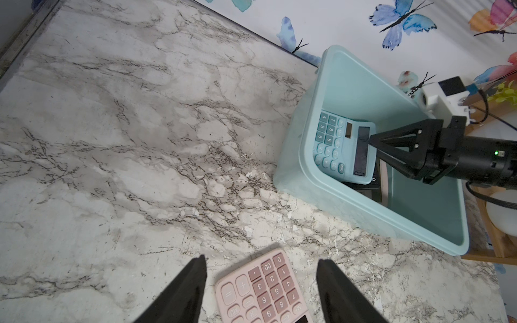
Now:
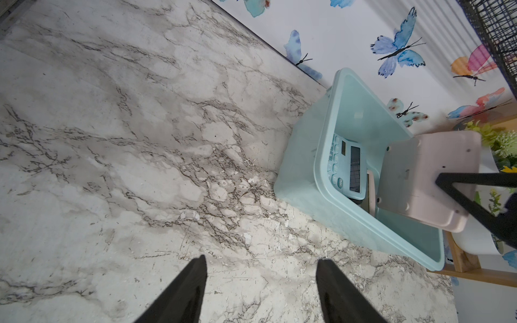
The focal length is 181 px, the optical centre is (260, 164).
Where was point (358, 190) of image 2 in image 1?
[363, 174]
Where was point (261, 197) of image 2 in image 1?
[260, 190]
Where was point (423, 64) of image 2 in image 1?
[434, 27]
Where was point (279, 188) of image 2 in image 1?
[278, 180]
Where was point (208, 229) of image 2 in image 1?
[208, 224]
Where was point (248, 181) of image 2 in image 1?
[246, 175]
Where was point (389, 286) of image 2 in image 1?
[413, 276]
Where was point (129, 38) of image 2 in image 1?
[123, 53]
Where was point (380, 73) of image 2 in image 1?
[384, 46]
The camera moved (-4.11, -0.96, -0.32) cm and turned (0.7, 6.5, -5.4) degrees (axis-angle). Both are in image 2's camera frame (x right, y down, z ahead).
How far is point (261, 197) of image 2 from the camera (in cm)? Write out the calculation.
Match in image 1: (260, 190)
Lens distortion: small
With the camera's turn undone = (260, 190) rotated by (-0.7, -6.5, 5.4) degrees = (237, 191)
Disparity in x = 237 - 261 = -24 px
Pixels from centre = 237 - 260 = -23 px
Depth = (focal length * move right - pixels from centre * move ahead) / disparity = (181 * (-4.11) - (-23) * (-0.32)) / (-24) = (-743.91 - 7.36) / (-24) = -751.27 / (-24) = 31.3 cm
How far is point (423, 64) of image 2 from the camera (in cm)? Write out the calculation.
Match in image 1: (434, 27)
Lens distortion: small, but non-square pixels can throw off triangulation
Depth by eye ~ 42.3 cm
